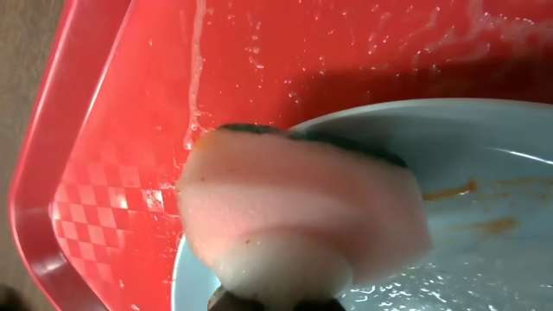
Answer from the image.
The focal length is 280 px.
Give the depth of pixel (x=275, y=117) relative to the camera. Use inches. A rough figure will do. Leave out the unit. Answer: 4
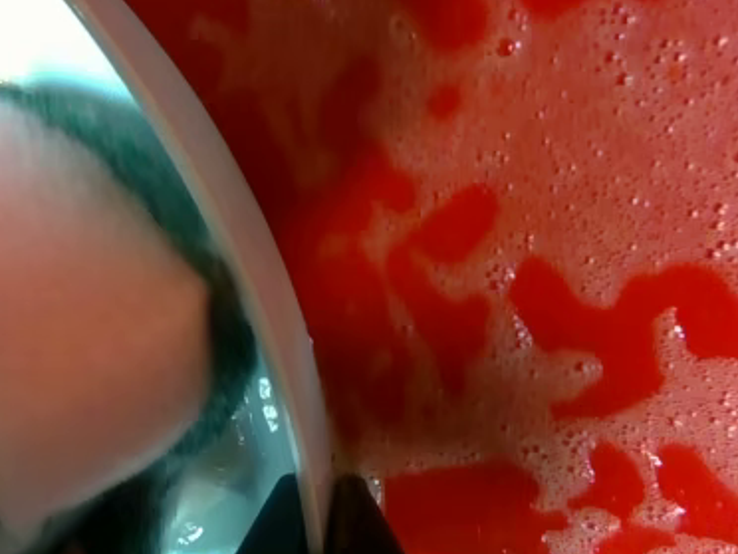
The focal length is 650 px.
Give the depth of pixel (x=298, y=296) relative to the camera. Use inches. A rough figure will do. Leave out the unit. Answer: 3
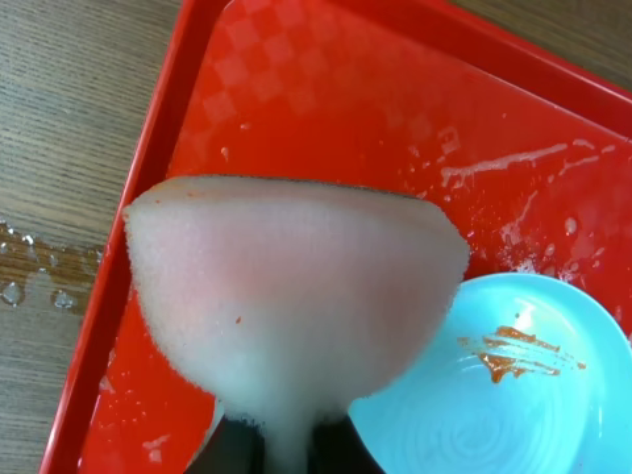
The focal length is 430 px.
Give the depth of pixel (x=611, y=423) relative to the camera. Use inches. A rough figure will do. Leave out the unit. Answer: 10
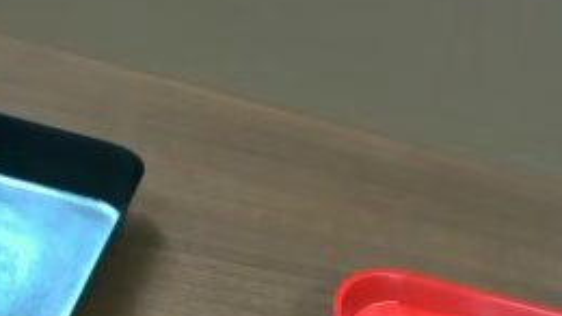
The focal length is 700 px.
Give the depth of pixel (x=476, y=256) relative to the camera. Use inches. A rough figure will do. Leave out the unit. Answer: 19
